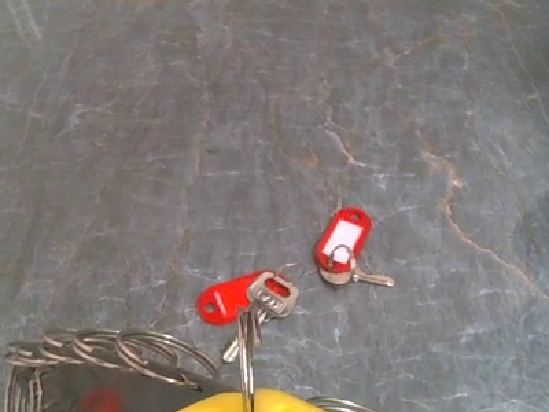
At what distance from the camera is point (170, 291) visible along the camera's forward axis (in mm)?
280

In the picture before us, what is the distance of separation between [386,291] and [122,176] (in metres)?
0.172

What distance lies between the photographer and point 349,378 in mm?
255

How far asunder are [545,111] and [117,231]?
0.307 metres

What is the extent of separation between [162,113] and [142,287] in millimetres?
143

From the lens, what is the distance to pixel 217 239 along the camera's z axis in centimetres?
30.4

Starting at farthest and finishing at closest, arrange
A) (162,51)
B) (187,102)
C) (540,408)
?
(162,51), (187,102), (540,408)

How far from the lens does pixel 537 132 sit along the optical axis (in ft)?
1.243

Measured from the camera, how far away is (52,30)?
438mm

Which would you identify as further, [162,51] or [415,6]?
[415,6]

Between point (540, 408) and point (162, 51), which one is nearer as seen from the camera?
point (540, 408)

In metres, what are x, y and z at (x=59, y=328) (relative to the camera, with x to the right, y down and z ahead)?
(-0.108, 0.061, 0.262)

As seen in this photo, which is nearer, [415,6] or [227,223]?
[227,223]

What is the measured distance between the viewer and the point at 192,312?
273 millimetres

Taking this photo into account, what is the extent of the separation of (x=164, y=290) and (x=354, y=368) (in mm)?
104

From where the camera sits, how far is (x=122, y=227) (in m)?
0.307

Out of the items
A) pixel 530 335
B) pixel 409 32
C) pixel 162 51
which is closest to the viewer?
pixel 530 335

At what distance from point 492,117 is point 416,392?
8.58 inches

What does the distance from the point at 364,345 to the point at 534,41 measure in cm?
32.3

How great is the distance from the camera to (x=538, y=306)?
28.7 cm

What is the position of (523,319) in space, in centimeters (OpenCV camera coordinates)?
(12.7, 5.8, 28.1)

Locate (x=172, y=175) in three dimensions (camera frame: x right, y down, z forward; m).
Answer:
(-0.064, -0.019, 0.336)

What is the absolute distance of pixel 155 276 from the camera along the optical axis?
28.6 centimetres
